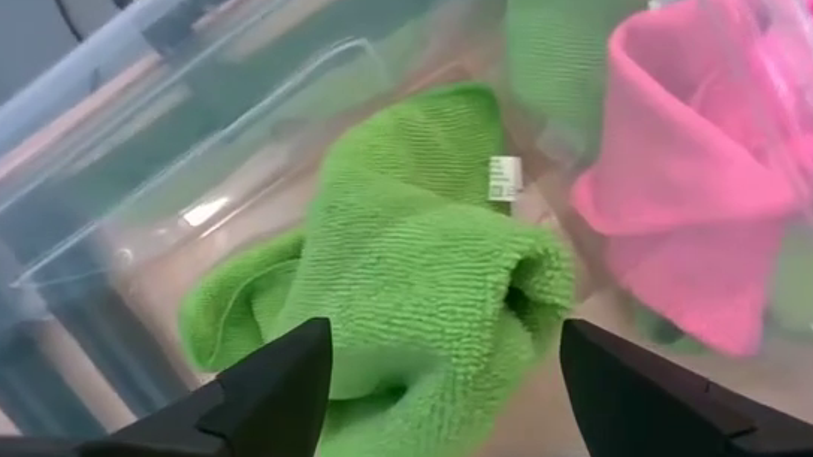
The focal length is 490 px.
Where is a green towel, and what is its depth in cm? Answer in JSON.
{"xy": [437, 280], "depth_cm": 14.4}
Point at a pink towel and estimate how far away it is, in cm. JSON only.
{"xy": [689, 194], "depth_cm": 18.2}
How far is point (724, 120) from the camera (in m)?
0.17
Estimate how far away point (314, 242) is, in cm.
16.9
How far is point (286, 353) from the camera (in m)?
0.09
